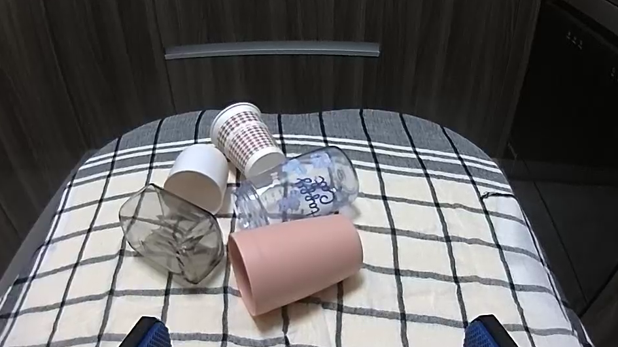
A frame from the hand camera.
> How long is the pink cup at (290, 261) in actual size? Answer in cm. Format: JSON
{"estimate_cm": 12.3}
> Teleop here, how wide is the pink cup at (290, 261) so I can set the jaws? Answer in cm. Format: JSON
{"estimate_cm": 6.6}
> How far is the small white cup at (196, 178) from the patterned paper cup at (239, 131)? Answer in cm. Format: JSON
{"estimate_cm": 9.4}
